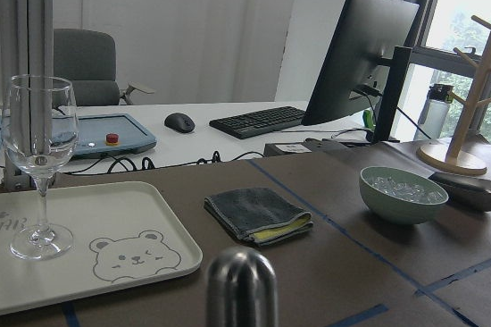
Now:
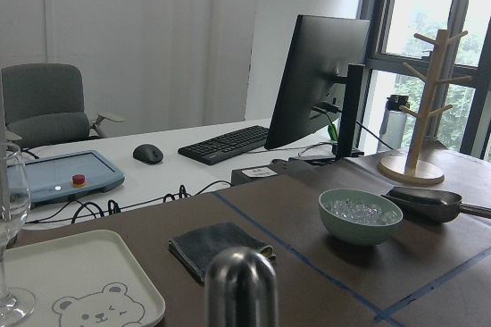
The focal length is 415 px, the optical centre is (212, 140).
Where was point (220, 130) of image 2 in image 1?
[251, 108]
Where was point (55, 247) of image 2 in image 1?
[92, 193]
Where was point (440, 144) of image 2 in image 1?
[482, 138]
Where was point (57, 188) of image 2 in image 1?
[91, 144]
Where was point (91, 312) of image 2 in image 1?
[127, 254]
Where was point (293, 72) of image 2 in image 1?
[339, 46]
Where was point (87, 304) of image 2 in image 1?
[123, 246]
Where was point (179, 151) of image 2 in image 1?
[211, 123]
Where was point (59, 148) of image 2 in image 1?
[92, 109]
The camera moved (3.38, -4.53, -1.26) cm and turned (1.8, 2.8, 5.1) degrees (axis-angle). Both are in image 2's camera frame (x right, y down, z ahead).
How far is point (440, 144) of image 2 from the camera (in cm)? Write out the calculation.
Same point in image 1: (482, 138)
Lens distortion: small
Without the rotation = (482, 138) rotated by (-1.8, -2.8, -5.1) degrees = (453, 129)
Parallax in y = 129 − 144 = -15 px
Pixels from centre = 129 − 140 = -11 px
Depth = (focal length × move down − pixels from centre × move ahead) ÷ parallax = (415 × (-4.53) − (-11) × (-1.26)) ÷ (-15) = (-1879.95 − 13.86) ÷ (-15) = -1893.81 ÷ (-15) = 126.3 cm
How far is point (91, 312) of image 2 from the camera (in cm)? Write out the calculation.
Same point in image 1: (127, 254)
Lens distortion: small
Without the rotation = (127, 254) rotated by (-1.8, -2.8, -5.1) degrees = (116, 278)
Parallax in y = 278 − 312 = -34 px
Pixels from centre = 278 − 140 = 138 px
Depth = (focal length × move down − pixels from centre × move ahead) ÷ parallax = (415 × (-4.53) − 138 × (-1.26)) ÷ (-34) = (-1879.95 − (-173.88)) ÷ (-34) = -1706.07 ÷ (-34) = 50.2 cm
